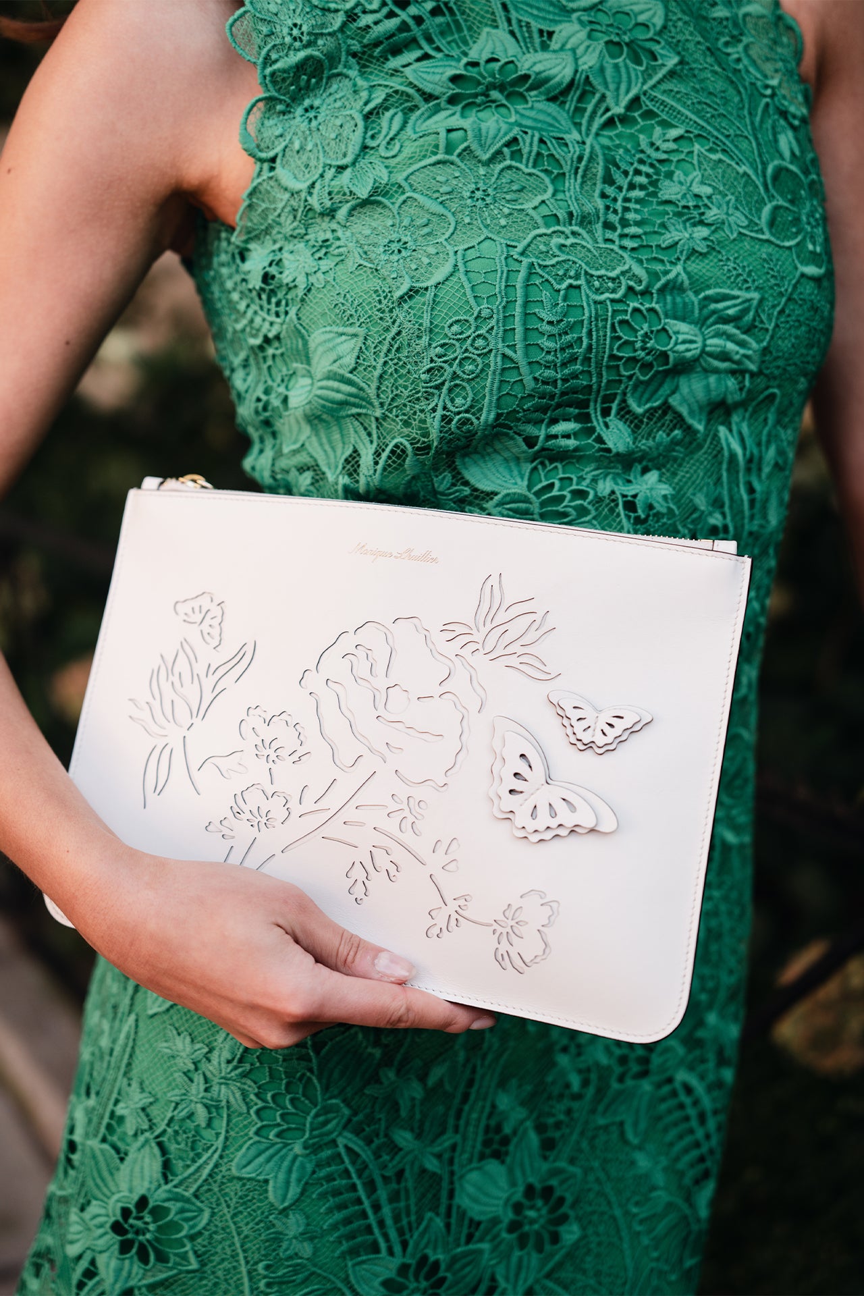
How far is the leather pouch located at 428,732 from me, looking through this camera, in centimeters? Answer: ~55.3 cm.
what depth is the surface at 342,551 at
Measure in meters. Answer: ~0.565 m.
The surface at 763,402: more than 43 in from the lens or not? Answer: No.
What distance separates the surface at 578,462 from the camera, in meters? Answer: ~0.596 m.
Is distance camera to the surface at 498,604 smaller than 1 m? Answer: Yes.
